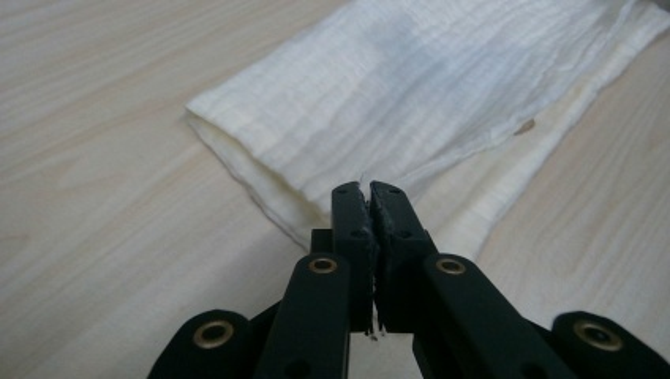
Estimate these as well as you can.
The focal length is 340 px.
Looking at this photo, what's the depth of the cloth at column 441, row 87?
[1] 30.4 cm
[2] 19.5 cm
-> 2
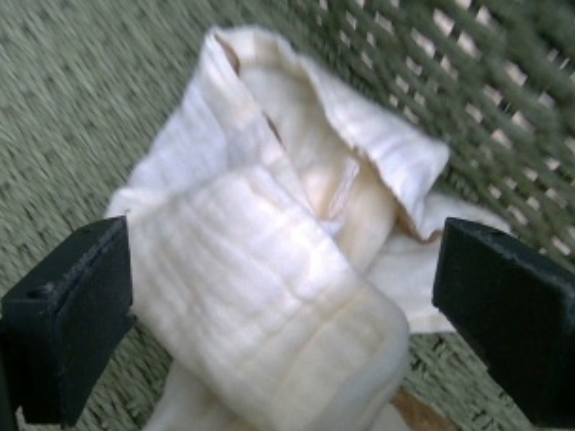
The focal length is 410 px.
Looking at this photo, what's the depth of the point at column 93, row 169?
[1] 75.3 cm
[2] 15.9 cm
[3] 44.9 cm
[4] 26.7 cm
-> 2
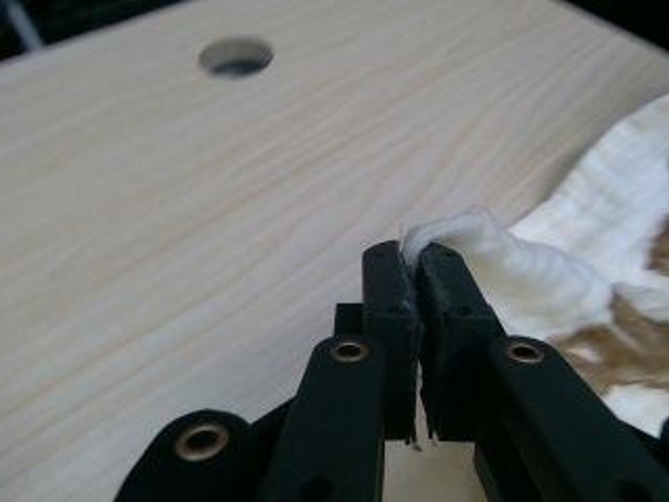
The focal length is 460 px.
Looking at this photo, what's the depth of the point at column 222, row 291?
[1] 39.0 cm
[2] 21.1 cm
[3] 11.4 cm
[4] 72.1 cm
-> 2
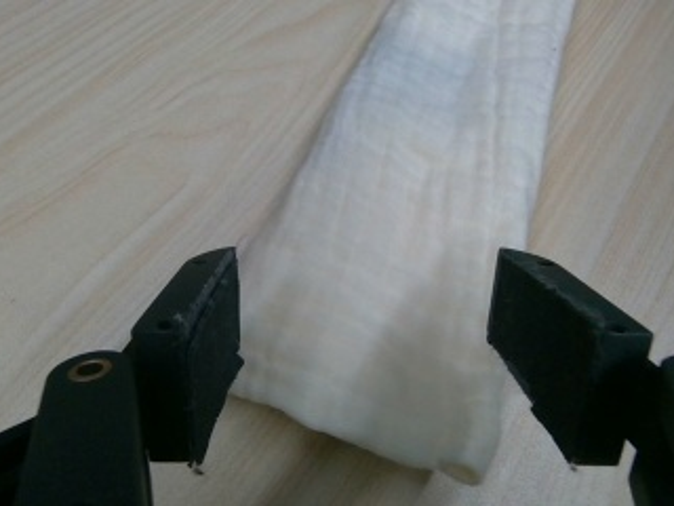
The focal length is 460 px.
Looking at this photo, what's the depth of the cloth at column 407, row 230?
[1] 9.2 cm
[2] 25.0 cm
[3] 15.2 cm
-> 3
